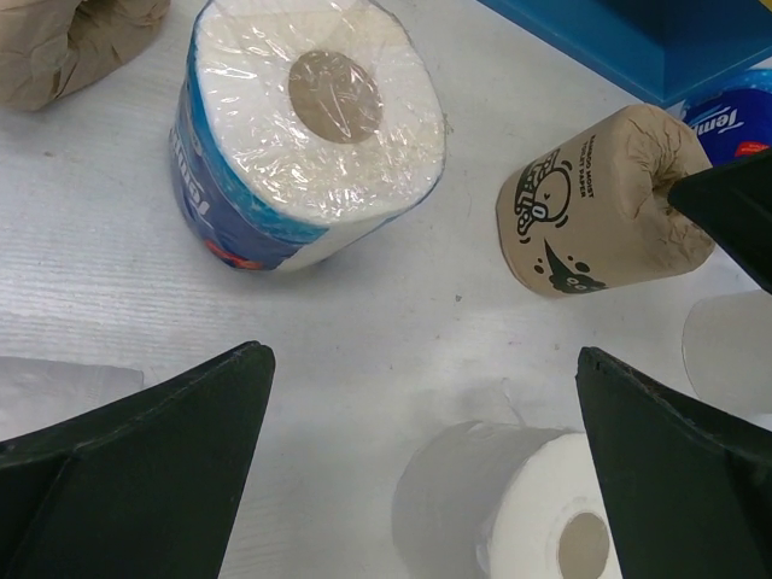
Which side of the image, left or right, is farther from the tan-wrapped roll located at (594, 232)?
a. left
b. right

a

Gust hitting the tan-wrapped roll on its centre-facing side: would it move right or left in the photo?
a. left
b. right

b

